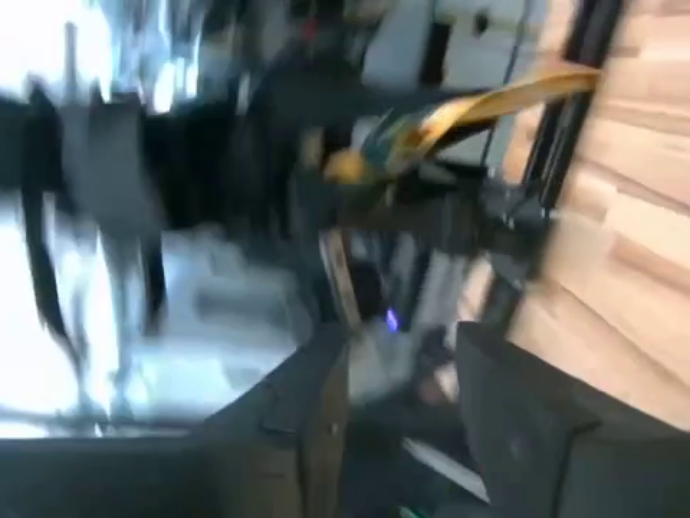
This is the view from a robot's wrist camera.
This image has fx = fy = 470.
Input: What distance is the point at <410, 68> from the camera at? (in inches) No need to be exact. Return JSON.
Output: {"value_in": 36}
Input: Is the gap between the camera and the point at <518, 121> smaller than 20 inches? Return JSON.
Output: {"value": false}
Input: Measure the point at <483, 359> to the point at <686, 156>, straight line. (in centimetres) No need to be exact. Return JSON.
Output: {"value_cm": 48}
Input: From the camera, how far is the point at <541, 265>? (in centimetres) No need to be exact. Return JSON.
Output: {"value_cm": 65}
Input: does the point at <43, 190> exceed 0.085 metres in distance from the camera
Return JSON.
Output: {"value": true}
